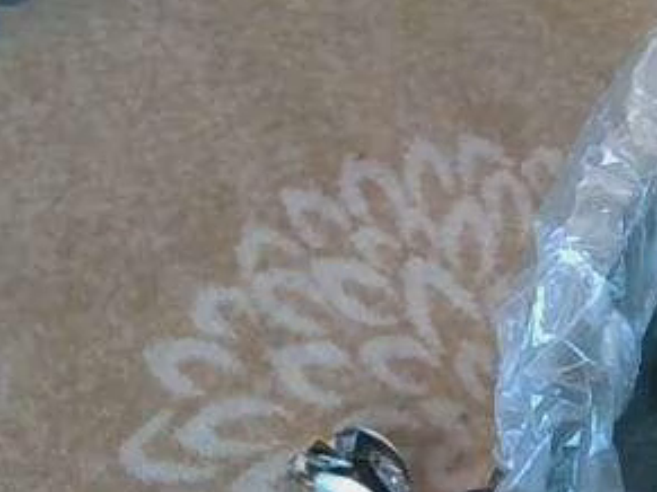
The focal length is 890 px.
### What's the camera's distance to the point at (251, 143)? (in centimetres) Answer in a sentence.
The distance between the lens and the point at (251, 143) is 63.2 cm.

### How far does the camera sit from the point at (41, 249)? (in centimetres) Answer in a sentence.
The distance from the camera to the point at (41, 249) is 58.7 cm.

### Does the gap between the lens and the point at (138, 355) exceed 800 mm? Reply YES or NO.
NO

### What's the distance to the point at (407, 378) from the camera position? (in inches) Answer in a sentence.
The point at (407, 378) lies at roughly 21.6 in from the camera.

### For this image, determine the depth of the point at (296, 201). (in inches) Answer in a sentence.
The range from the camera to the point at (296, 201) is 24.0 in.

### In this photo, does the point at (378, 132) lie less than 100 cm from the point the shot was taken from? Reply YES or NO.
YES

